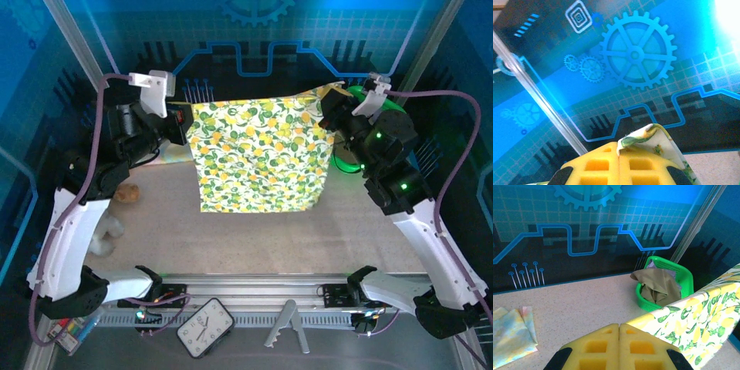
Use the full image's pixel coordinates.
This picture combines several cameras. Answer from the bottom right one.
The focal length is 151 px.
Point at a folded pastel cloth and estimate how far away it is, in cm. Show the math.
Position in the image: (510, 333)
Opposite edges: (515, 309), (515, 360)
Span in pixels = 360 - 309 = 51 px
Actual span ≈ 16.9 cm
Depth = focal length × actual span / span in pixels = 151 × 16.9 / 51 = 50.0 cm
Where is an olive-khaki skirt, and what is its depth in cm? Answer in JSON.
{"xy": [659, 286], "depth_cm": 69.5}
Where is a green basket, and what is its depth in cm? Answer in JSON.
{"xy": [686, 278], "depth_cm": 84.0}
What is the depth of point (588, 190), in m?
0.50
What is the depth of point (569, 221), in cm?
54.6
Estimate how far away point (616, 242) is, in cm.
70.5
